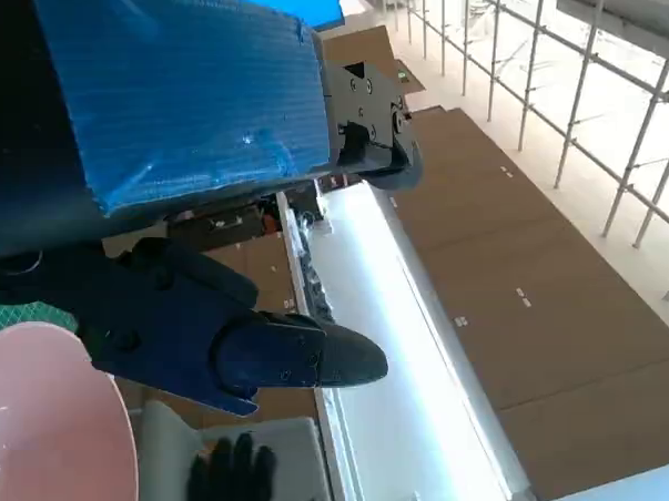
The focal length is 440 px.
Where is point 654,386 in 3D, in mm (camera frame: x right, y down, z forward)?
(1339, 570, 1780)

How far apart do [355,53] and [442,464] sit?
2.384m

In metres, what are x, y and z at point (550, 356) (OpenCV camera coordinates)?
(0.989, 0.485, 1.959)

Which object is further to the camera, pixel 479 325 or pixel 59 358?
pixel 479 325

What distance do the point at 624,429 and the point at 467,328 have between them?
74.8cm

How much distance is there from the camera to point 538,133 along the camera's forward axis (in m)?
3.464

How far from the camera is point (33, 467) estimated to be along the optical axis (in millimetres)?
289

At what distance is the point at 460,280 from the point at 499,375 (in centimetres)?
58.1

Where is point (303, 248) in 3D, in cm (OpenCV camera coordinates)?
(-21.4, -1.0, 303.2)

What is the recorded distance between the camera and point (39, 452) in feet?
0.961

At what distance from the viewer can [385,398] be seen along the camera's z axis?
2295 mm

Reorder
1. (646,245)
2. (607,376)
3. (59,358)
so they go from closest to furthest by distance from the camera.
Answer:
(59,358), (607,376), (646,245)

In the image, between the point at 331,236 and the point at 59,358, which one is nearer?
the point at 59,358

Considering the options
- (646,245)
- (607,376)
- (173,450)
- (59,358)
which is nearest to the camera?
(59,358)

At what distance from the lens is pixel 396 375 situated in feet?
7.799

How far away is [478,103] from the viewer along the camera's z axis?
3897 mm

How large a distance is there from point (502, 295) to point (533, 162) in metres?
1.511

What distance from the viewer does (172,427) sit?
1.375 meters

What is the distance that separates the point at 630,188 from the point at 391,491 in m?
2.403

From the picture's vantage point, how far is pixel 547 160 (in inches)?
128.33

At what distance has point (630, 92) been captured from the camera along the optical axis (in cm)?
281.6

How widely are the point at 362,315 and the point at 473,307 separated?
72.7cm
